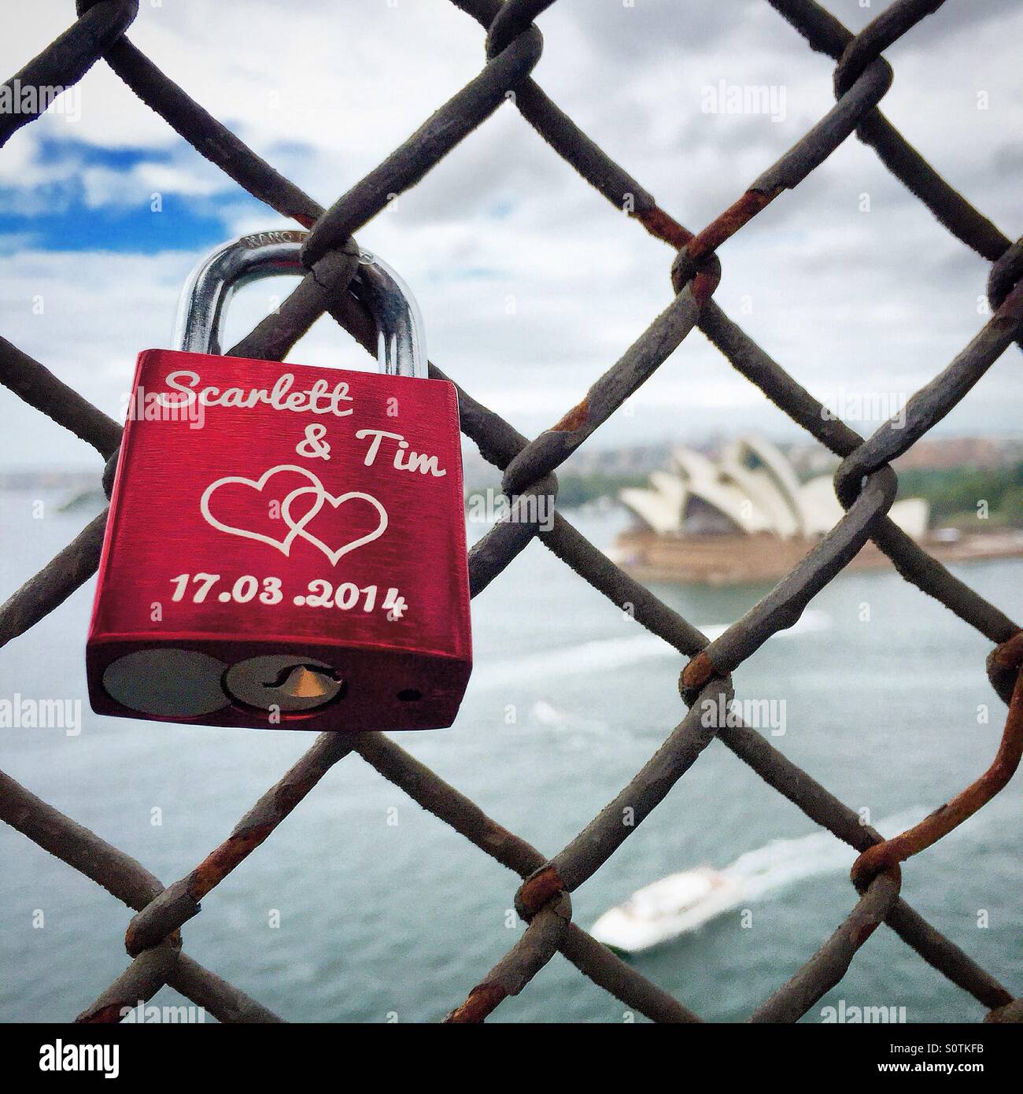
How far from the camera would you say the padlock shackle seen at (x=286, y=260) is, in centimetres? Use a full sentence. The padlock shackle seen at (x=286, y=260) appears at a camera distance of 16.1 centimetres.
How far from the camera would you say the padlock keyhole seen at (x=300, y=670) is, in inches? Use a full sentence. The depth of the padlock keyhole seen at (x=300, y=670) is 5.4 inches.
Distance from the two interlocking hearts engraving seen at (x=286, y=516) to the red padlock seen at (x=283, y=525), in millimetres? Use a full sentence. The 3D distance between the red padlock seen at (x=283, y=525) and the two interlocking hearts engraving seen at (x=286, y=516) comes to 1 millimetre.
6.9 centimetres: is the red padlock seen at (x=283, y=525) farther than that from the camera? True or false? True
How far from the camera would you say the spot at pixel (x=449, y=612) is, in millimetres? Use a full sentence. From the lens, the spot at pixel (x=449, y=612) is about 133 millimetres away.
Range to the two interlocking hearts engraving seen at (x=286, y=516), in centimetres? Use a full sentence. The distance from the camera to the two interlocking hearts engraving seen at (x=286, y=516) is 13.3 centimetres.
